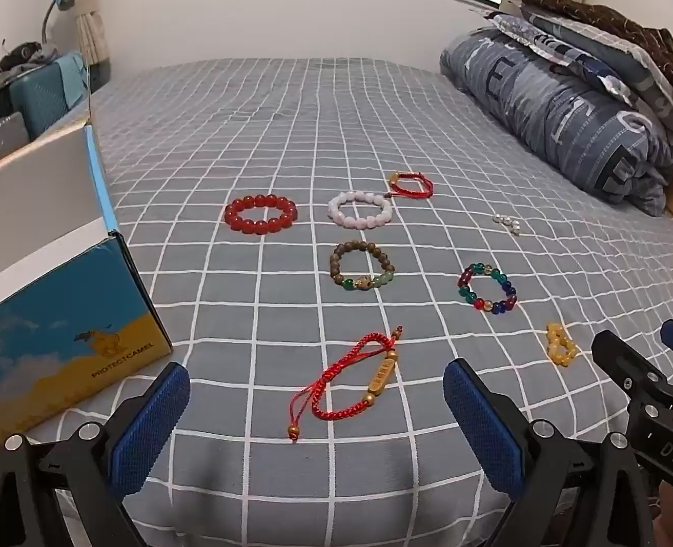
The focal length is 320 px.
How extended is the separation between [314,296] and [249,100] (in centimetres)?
71.2

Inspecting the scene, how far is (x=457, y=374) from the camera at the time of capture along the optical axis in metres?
0.099

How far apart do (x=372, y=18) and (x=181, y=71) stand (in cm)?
75.2

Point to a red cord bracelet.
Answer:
[349, 387]

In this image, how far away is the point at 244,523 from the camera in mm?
128

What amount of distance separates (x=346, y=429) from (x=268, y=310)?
10.9 centimetres

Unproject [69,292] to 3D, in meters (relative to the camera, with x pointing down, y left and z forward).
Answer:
(0.009, 0.136, 0.118)

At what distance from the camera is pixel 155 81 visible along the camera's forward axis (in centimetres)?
83.7

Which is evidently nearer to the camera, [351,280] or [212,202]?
[351,280]

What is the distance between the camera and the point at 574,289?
0.970 feet

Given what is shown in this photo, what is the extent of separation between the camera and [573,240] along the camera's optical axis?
368 mm

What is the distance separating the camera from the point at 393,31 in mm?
952

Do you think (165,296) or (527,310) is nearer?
(165,296)

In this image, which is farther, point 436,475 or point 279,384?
point 279,384

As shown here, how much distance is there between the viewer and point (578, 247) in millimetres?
358

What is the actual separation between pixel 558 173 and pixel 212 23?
4.166ft

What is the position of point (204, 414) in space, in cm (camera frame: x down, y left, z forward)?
(8.8, 8.1, 17.0)

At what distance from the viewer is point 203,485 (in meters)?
0.139
